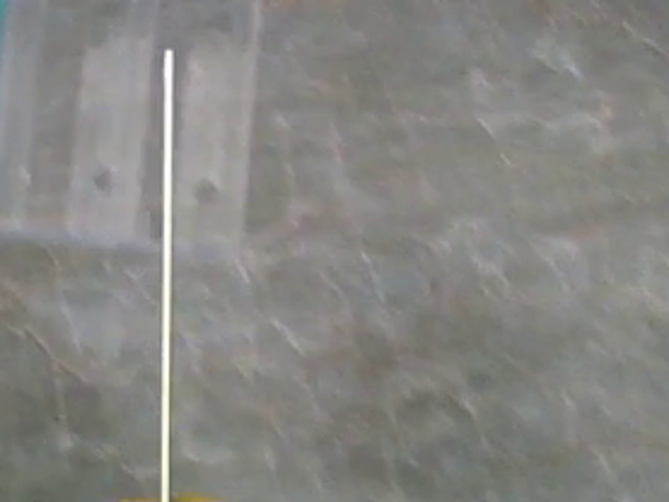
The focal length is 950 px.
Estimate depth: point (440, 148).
278 mm
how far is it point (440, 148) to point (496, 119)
17 mm
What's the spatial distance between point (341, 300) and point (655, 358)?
84 mm
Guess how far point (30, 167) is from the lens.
291 mm
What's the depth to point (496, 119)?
277 mm
